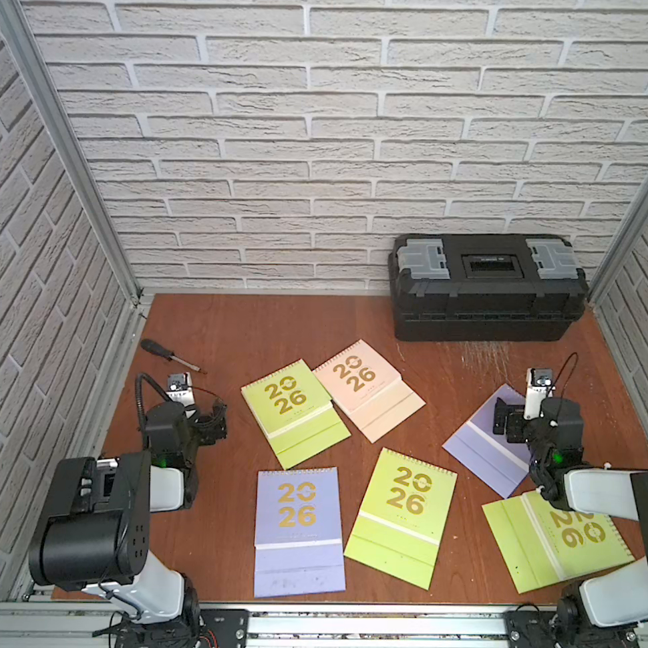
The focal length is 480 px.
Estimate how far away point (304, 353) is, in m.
1.11
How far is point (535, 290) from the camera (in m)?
1.01
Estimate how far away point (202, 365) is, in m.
1.09
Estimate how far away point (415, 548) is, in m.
0.84
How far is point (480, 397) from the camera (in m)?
1.04
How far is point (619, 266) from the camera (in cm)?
116.5
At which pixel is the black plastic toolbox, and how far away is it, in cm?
(444, 286), 101.4 cm
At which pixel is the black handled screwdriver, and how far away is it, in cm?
(152, 347), 110.9 cm
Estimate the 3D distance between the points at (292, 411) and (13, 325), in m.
0.52
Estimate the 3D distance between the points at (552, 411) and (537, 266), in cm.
41.9
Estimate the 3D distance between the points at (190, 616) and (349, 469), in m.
0.37
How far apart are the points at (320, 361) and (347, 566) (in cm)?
43.2
